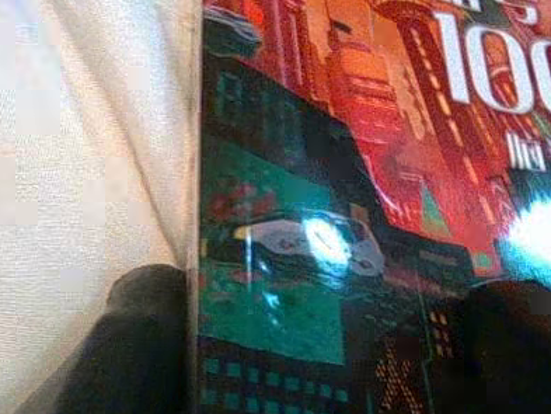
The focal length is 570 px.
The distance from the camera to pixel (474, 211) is 11.4 cm.
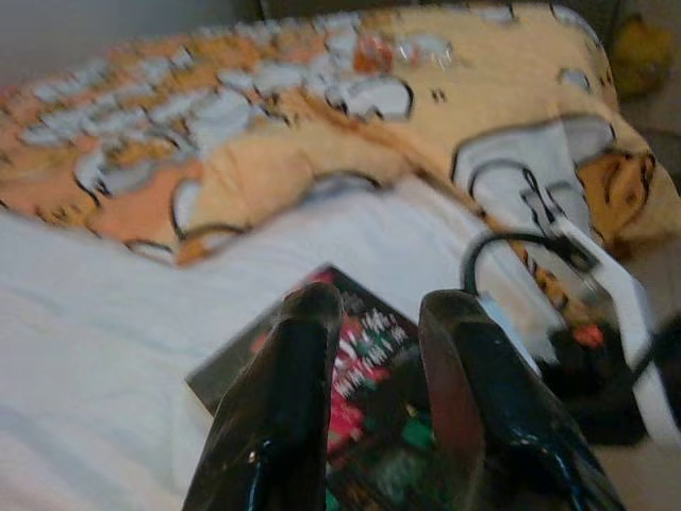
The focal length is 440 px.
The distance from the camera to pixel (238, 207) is 42.9 cm.
